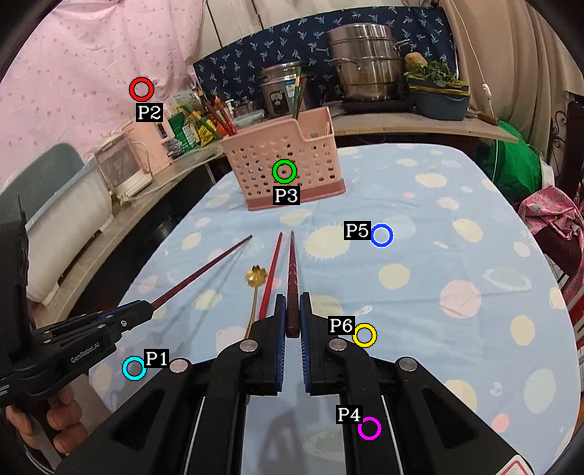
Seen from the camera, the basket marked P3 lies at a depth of 36.9 cm.
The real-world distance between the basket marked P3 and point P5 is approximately 19.2 cm.
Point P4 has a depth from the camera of 3.8 cm.
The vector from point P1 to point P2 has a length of 116.9 cm.
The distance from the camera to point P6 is 19.2 cm.
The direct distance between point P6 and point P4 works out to 16.6 cm.
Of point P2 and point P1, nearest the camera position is point P1.
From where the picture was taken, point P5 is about 27.9 cm away.
